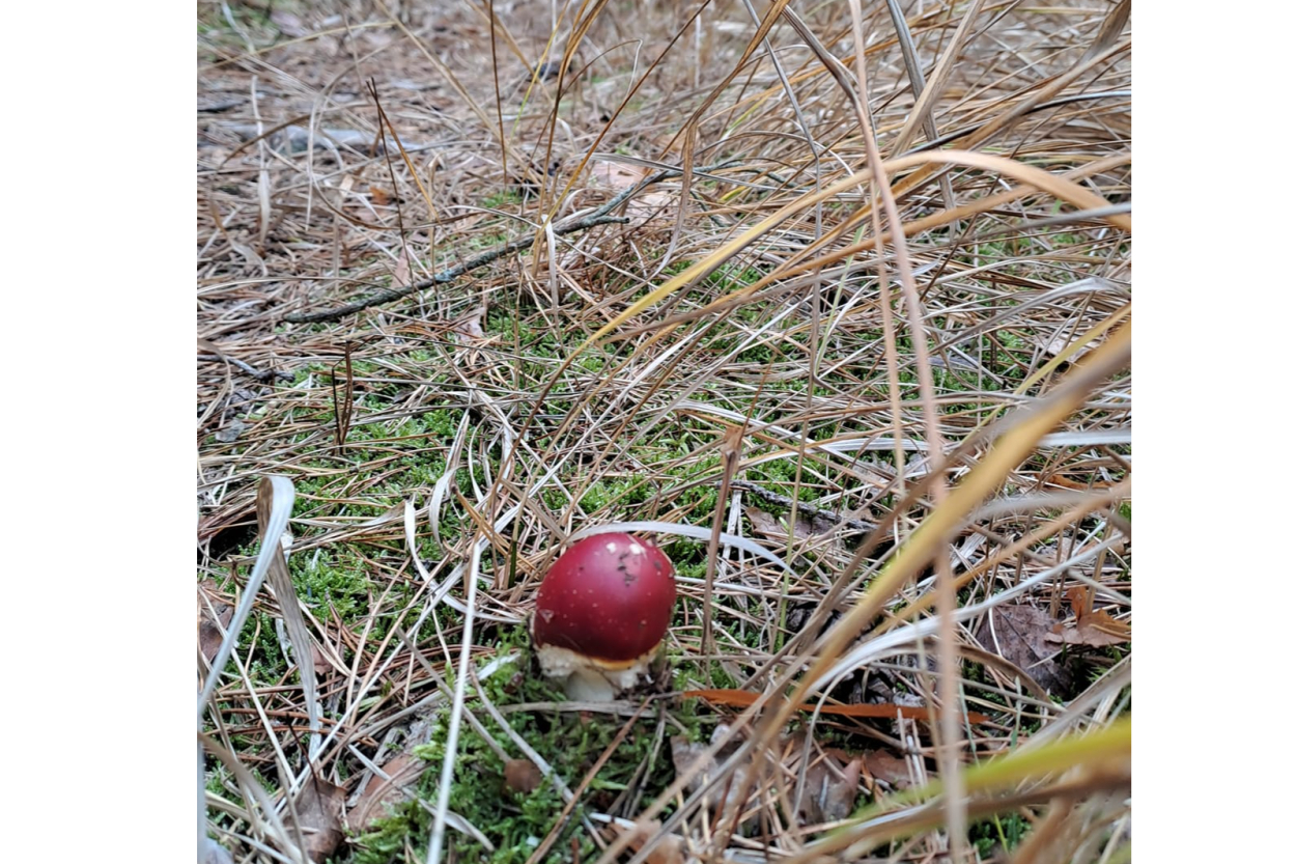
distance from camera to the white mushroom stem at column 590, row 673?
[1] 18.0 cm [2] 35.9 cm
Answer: [2] 35.9 cm
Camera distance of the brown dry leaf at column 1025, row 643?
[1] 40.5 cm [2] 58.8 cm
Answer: [1] 40.5 cm
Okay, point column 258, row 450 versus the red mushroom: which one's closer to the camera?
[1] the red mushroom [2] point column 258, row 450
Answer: [1] the red mushroom
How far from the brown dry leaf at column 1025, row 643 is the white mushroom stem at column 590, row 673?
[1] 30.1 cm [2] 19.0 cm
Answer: [2] 19.0 cm
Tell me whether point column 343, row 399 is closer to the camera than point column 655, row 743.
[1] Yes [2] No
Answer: [2] No
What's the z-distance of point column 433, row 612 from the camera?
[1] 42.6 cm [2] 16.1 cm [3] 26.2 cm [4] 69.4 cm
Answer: [1] 42.6 cm
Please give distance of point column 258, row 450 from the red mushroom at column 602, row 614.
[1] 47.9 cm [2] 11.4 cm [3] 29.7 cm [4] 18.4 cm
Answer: [3] 29.7 cm
